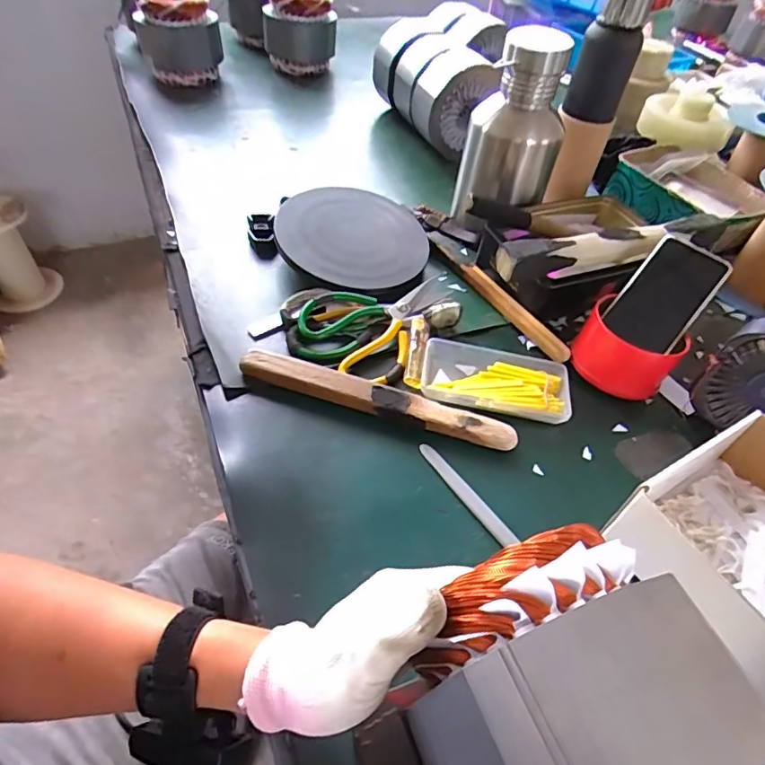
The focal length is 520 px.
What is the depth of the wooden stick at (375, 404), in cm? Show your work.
Edges: (241, 360), (518, 440)
True size across the view ~ 28.4 cm
Apparent size = sqrt((518 - 241)**2 + (440 - 360)**2) = 288 px
Distance from the camera = focal length * true size / apparent size = 520 * 28.4 / 288 = 51.3 cm
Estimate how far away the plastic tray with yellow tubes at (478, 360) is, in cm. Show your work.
Edges: (422, 366), (570, 396)
True size across the view ~ 16.1 cm
Apparent size = sqrt((570 - 422)**2 + (396 - 366)**2) = 151 px
Distance from the camera = focal length * true size / apparent size = 520 * 16.1 / 151 = 55.4 cm
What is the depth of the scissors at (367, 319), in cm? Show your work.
Edges: (287, 342), (450, 288)
True size across the view ~ 19.9 cm
Apparent size = sqrt((450 - 287)**2 + (342 - 288)**2) = 172 px
Distance from the camera = focal length * true size / apparent size = 520 * 19.9 / 172 = 60.2 cm
